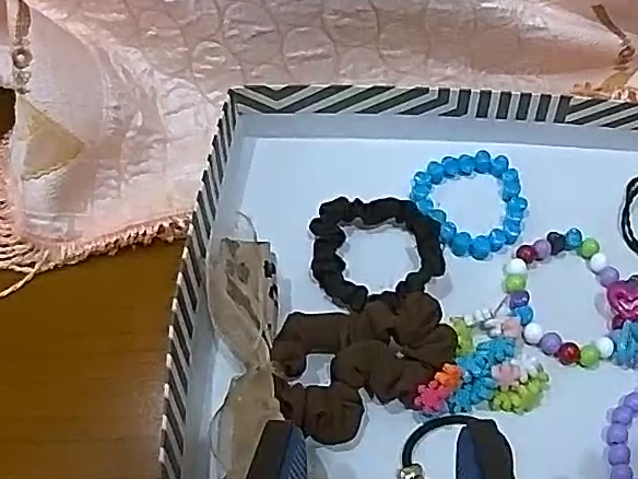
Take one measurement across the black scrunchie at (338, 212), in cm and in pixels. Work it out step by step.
Actual size: about 5.9 cm
Opposite edges: (313, 256), (442, 250)
Size in the image = sqrt((442 - 313)^2 + (256 - 250)^2) = 129 px
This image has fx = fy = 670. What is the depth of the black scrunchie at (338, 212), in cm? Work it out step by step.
Distance from the camera = focal length * actual size / size in the image = 670 * 5.9 / 129 = 30.6 cm
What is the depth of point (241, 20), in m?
0.339
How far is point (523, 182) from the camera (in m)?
0.352
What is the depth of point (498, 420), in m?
0.274
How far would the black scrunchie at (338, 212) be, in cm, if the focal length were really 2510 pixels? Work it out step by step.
Distance from the camera = focal length * actual size / size in the image = 2510 * 5.9 / 129 = 114.8 cm
